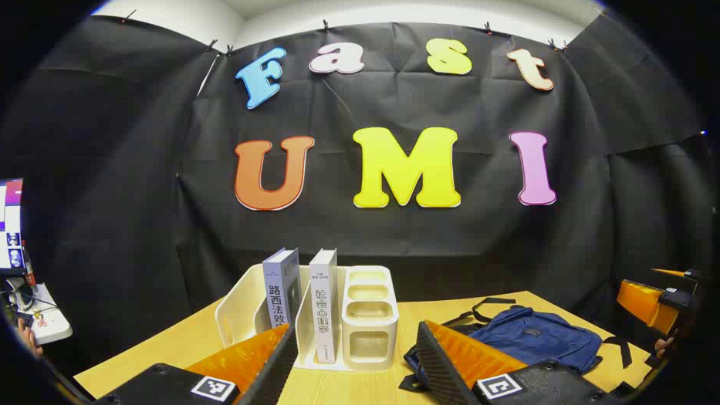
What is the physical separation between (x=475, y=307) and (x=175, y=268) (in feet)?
3.573

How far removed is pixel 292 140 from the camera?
2.640 feet

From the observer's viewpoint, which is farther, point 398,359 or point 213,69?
point 213,69

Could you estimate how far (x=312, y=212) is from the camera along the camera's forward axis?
769mm

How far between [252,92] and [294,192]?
1.756 feet

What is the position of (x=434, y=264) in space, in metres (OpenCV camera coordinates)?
(0.237, 0.218, 0.721)

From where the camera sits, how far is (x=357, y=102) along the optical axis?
803 mm

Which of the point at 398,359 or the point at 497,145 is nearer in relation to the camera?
the point at 398,359

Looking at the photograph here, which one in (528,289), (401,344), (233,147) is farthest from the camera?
(233,147)

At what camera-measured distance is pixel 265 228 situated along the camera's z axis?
76.4 centimetres

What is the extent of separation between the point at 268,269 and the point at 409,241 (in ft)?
1.563

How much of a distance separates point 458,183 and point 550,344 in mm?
594

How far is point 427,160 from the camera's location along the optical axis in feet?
2.483

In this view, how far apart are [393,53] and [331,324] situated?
105.3cm

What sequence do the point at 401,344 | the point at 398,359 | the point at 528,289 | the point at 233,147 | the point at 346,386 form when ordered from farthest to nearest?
the point at 233,147
the point at 528,289
the point at 401,344
the point at 398,359
the point at 346,386

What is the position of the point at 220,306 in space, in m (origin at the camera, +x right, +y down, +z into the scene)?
(-0.257, 0.209, 0.355)

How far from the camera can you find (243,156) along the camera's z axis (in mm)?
802

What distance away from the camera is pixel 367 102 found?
797 mm

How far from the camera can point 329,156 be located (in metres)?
0.793

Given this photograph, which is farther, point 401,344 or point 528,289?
point 528,289

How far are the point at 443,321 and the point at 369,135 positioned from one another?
67.5 centimetres

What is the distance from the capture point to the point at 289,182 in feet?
2.575

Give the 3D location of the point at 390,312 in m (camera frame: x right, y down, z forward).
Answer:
(0.053, 0.212, 0.377)
